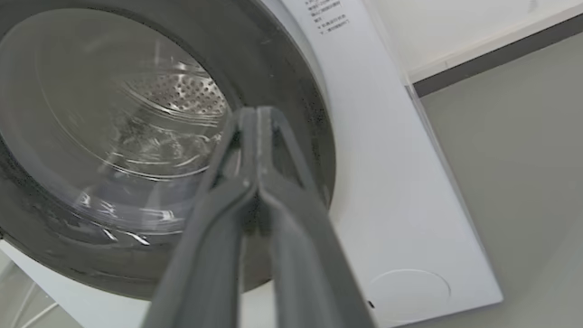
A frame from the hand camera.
please estimate depth for the surface at x=65, y=222
[a] 1.181 m [b] 0.578 m
-> [b]
Depth reading at the surface at x=406, y=145?
[a] 0.497 m [b] 0.901 m
-> [a]
Find the depth of the surface at x=98, y=122.
[a] 0.562 m [b] 0.837 m
-> [a]
how far apart the surface at x=65, y=222 and the surface at x=65, y=286
[a] 0.345 m [b] 0.166 m
-> [b]
What depth would a depth sensor at the camera report for the surface at x=124, y=37?
[a] 0.479 m [b] 0.908 m
-> [a]
Which is nearer to us in this shot, the surface at x=65, y=286 or the surface at x=29, y=289?
[a] the surface at x=65, y=286 [b] the surface at x=29, y=289
-> [a]
If I'm looking through this camera, how far away is the surface at x=579, y=222?
[a] 0.273 m [b] 0.441 m [c] 0.713 m [d] 1.151 m
-> [c]
Estimate the true distance between the surface at x=29, y=289 and the surface at x=98, y=122.
[a] 1.086 m [b] 1.827 m [c] 3.076 m
-> [a]
